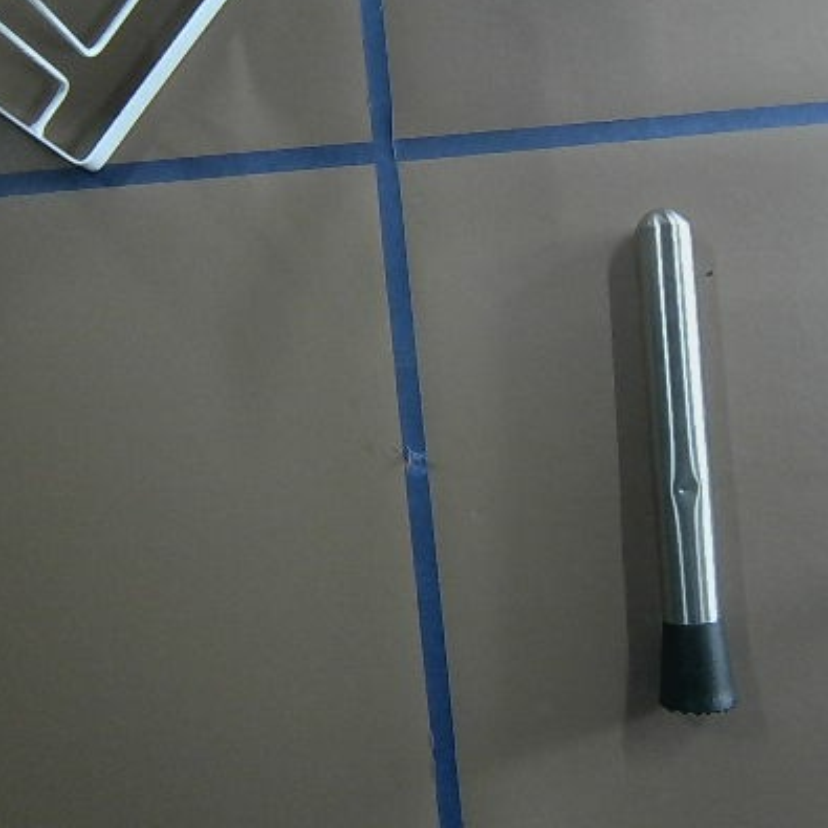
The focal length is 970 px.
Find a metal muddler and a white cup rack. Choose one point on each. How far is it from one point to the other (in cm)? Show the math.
Metal muddler: pixel (699, 676), depth ≈ 39.8 cm
White cup rack: pixel (89, 95), depth ≈ 41.4 cm
Offset in the image plane ≈ 35.2 cm
Depth offset = 41.4 - 39.8 = 1.6 cm
Straight-line distance = √(offset in the image plane² + depth offset²) = √(35.2² + 1.6²) = 35.2 cm
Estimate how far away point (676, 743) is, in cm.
41.7
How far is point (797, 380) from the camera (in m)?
0.430
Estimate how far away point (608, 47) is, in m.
0.432
